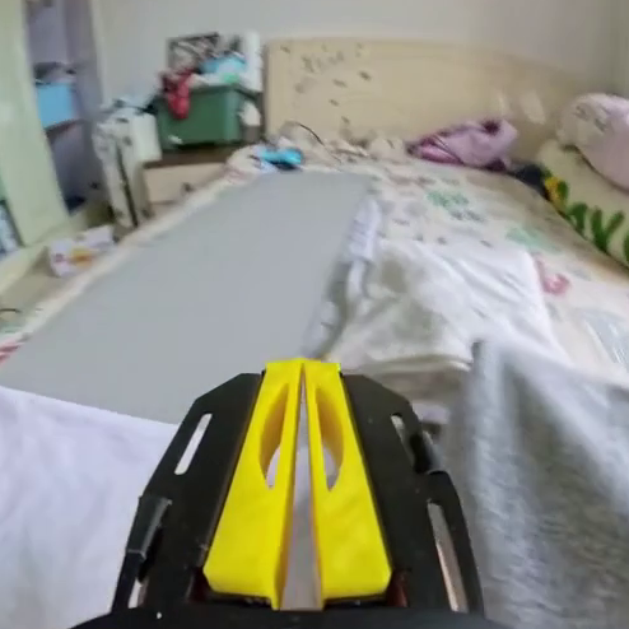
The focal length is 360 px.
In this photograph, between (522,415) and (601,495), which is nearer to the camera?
(601,495)

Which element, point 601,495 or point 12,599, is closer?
point 601,495

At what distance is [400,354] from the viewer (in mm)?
381

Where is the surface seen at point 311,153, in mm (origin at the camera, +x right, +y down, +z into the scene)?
(-9, -812, 1733)

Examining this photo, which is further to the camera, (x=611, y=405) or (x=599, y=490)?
(x=611, y=405)

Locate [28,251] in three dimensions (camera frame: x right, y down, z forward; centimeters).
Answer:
(-202.7, -52.7, 207.7)

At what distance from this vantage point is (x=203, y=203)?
1151 mm

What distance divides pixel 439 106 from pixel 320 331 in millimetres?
2036

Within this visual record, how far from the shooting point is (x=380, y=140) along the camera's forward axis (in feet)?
5.697

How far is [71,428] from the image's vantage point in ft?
1.179

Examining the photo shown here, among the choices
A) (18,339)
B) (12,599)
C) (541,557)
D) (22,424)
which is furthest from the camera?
(18,339)

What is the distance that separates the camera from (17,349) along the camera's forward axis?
19.73 inches

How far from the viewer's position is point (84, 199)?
267.4 centimetres

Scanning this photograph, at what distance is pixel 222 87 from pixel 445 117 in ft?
4.258

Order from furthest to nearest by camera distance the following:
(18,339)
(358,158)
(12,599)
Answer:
(358,158)
(18,339)
(12,599)

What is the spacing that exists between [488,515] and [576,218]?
1341 millimetres

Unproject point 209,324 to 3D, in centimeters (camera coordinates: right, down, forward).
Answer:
(-16.1, 1.2, 53.6)

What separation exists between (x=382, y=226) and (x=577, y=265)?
1.738 ft

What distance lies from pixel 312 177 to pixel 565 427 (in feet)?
4.508

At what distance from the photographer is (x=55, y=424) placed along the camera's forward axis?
36.3cm

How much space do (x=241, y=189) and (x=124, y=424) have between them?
1088mm

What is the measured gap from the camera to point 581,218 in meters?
1.061

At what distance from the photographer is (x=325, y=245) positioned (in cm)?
80.0
